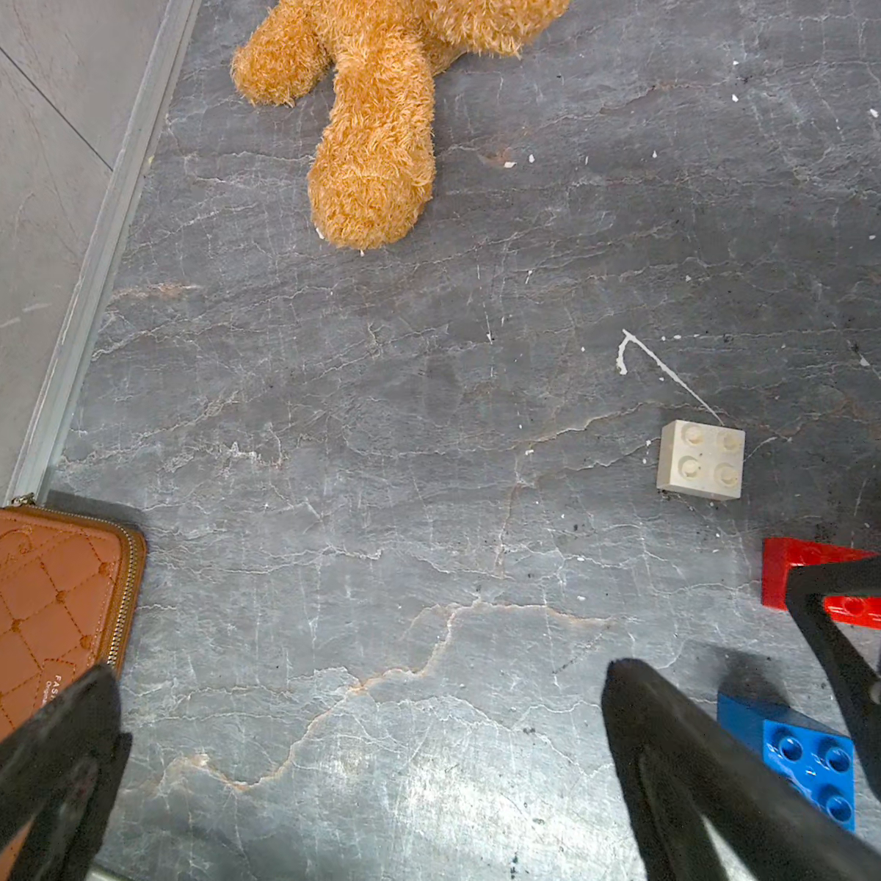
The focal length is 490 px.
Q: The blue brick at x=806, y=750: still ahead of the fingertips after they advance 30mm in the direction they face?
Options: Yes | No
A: Yes
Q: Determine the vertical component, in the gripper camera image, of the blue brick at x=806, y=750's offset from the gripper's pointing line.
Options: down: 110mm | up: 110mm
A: down: 110mm
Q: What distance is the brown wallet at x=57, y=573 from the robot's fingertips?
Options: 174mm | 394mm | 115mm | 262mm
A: 262mm
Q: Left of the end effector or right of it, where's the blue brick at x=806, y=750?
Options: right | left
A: right
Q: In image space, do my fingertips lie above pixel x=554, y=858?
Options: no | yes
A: yes
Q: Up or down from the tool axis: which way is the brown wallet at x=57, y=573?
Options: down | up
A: down
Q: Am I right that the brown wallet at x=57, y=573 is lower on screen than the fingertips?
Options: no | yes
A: no
